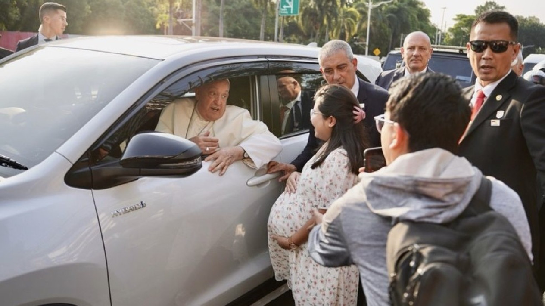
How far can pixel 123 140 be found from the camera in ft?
6.68

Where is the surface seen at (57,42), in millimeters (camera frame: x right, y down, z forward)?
(-1251, -642, 2824)

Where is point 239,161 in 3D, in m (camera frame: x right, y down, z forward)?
(-0.18, 0.04, 2.59)

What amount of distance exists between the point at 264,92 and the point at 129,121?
3.68 ft

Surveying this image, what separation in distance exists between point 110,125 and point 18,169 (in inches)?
14.6

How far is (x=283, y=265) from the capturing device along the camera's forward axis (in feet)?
9.00

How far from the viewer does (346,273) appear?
2.56 m

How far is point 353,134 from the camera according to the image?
2.53m

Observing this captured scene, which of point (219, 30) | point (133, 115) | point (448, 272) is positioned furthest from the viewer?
point (219, 30)

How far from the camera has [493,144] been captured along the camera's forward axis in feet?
7.63

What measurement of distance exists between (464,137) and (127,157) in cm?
160

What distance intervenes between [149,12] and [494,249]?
50238mm

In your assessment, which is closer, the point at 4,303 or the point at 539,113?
the point at 4,303

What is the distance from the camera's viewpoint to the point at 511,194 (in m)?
1.32

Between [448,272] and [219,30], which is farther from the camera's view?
[219,30]

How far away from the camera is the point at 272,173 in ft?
8.98

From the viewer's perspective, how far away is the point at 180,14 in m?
62.6

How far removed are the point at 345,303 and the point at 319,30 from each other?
198 ft

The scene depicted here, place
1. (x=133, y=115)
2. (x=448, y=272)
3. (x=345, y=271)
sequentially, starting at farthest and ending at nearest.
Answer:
(x=345, y=271) → (x=133, y=115) → (x=448, y=272)

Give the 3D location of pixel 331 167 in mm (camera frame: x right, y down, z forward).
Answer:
(297, 74, 2439)

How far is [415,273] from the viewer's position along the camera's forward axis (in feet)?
3.58

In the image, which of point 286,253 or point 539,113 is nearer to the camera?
point 539,113

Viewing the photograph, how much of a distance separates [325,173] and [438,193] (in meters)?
1.30
